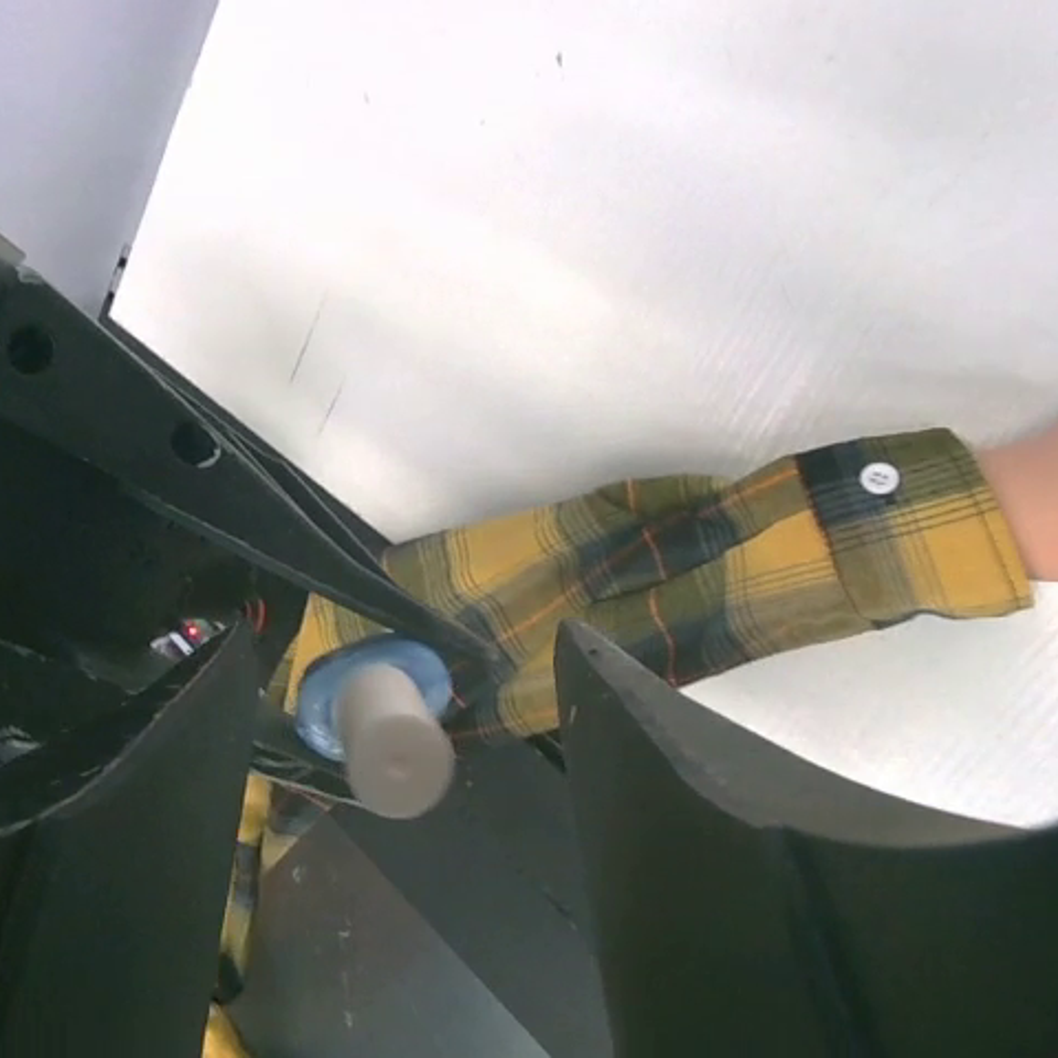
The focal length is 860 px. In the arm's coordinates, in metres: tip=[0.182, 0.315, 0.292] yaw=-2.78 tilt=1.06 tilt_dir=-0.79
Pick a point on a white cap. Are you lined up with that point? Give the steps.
White cap: pixel (400, 759)
Where the gripper would land, going straight down: (757, 603)
Offset right in the image ~ 0.005 m, ignoring height (the point only appears left of the landing spot because of the viewpoint)
Offset up in the image ~ -0.019 m
Image right, in the arm's axes = (cos(yaw), sin(yaw)) = (cos(-2.78), sin(-2.78)) = (-0.935, -0.354)
Image up, in the arm's axes = (-sin(yaw), cos(yaw)) = (0.354, -0.935)
Move = offset right * image right + offset up * image up = 0.005 * (-0.935, -0.354) + (-0.019) * (0.354, -0.935) = (-0.011, 0.016) m
Target = tip + move = (0.182, 0.315) + (-0.011, 0.016) = (0.171, 0.331) m
Length of the move = sqrt((-0.011)**2 + 0.016**2) = 0.019 m
Lined up (within 0.02 m)? 0.019 < 0.02, so yes
